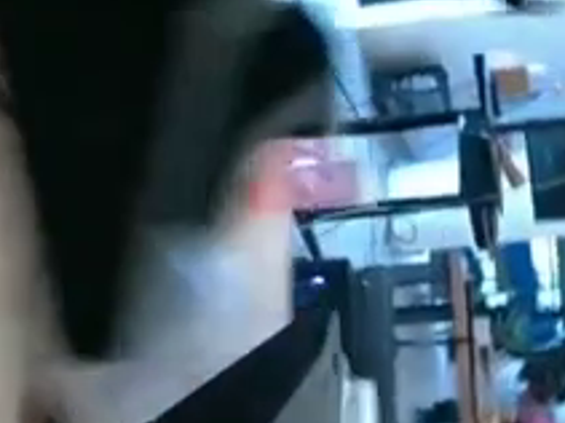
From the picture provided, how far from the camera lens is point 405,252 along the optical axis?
11.991 feet

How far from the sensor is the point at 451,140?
149.51 inches

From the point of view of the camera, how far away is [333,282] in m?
3.056

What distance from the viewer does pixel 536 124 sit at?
331.6cm

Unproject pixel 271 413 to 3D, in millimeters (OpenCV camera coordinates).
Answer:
(-1, 18, 78)

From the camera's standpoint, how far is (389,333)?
10.180ft

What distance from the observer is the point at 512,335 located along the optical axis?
11.193ft

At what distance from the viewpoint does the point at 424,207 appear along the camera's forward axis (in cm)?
353.4

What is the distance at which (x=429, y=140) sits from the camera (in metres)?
3.940

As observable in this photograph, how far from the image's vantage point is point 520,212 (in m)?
3.277

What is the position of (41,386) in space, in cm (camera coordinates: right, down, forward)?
(-13.5, 10.1, 53.3)

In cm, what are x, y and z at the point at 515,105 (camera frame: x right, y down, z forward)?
(112.2, -50.9, 404.6)
